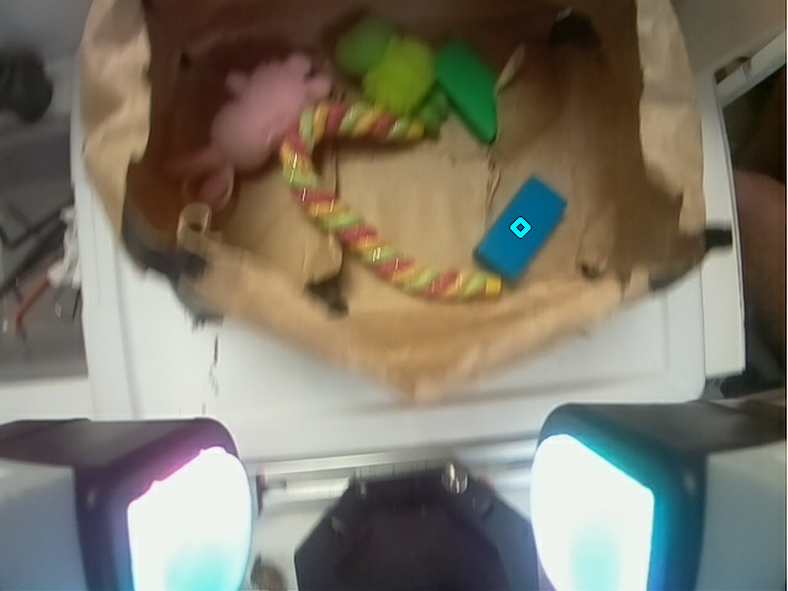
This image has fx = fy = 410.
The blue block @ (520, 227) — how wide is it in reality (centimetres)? 3.2cm
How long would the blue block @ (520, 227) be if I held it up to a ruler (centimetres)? 6.5cm
